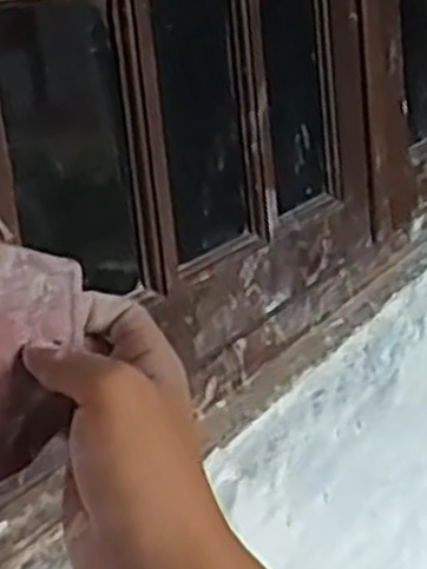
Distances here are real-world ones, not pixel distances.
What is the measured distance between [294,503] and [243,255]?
189 mm

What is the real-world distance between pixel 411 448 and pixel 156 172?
46.1 cm

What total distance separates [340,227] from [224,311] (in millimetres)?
186

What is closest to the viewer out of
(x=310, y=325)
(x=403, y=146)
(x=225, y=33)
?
(x=225, y=33)

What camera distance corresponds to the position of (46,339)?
0.387 meters

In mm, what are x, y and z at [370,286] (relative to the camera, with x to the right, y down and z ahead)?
(146, 1, 841)

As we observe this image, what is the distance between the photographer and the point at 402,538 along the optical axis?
0.907m

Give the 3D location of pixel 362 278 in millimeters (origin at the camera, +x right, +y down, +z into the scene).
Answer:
(137, -7, 831)

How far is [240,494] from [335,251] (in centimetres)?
25.3

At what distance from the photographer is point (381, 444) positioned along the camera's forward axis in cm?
82.7

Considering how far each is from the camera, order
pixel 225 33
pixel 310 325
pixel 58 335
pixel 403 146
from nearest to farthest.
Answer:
pixel 58 335 → pixel 225 33 → pixel 310 325 → pixel 403 146

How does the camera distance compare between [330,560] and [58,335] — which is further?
[330,560]

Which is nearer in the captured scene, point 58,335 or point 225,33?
point 58,335

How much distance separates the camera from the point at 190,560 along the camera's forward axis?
32.8cm

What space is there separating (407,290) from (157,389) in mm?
532

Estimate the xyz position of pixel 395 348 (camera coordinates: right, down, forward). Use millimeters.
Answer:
(166, 56, 831)

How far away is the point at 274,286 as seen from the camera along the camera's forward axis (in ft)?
2.292

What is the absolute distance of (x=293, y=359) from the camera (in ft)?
2.325

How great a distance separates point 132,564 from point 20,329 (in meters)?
0.106

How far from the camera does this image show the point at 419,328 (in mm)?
876

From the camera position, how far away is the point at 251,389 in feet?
2.188

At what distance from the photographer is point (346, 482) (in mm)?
771
